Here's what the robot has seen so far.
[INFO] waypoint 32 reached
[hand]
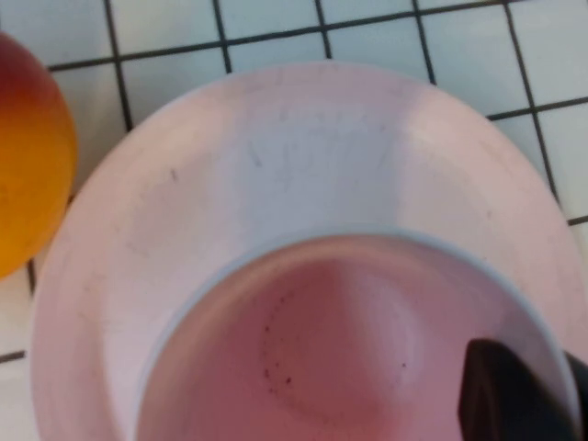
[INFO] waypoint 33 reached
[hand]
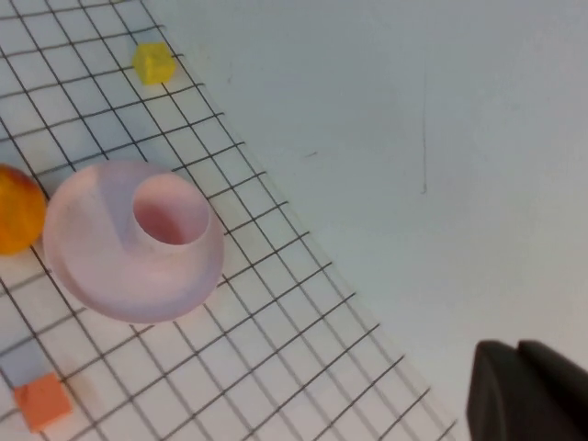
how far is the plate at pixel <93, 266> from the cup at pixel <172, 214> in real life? 10.0 cm
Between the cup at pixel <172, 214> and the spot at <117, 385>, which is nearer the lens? The spot at <117, 385>
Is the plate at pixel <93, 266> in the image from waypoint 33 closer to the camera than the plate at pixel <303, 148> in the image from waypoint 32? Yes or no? No
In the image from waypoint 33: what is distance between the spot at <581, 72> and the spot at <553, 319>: 21.5 cm
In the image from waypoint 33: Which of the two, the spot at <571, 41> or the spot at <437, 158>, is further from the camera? The spot at <437, 158>
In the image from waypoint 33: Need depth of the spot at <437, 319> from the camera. 59.3 cm
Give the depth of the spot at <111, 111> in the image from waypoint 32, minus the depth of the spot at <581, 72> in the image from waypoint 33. -18.0 cm
